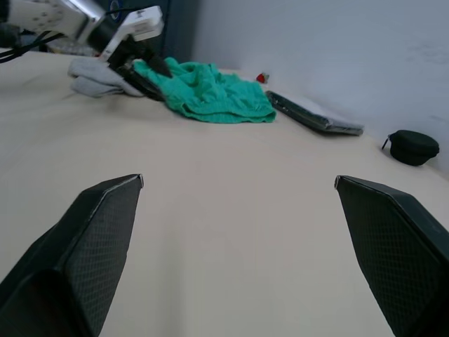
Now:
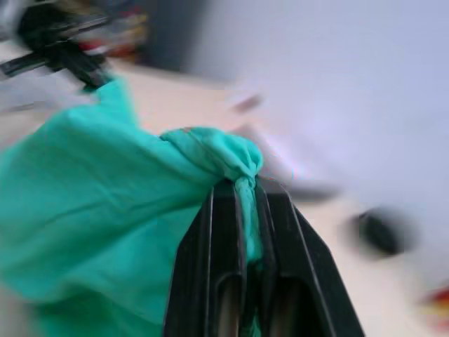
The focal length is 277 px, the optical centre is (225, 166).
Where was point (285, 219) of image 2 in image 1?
on the gripper
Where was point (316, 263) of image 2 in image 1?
on the gripper
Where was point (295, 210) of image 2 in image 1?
on the gripper
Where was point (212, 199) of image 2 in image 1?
on the gripper
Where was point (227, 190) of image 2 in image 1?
on the gripper
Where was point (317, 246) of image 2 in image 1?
on the gripper
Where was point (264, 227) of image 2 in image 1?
on the gripper
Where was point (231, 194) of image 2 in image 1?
on the gripper
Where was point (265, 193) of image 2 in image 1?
on the gripper
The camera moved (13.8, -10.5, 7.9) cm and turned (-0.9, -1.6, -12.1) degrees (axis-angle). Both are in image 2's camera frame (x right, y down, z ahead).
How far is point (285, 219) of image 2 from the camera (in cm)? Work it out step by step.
Same point in image 1: it moves with the camera, so can't triangulate
Depth ≈ 6.9 cm
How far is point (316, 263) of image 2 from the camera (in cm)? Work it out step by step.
Same point in image 1: it moves with the camera, so can't triangulate
Depth ≈ 6.1 cm
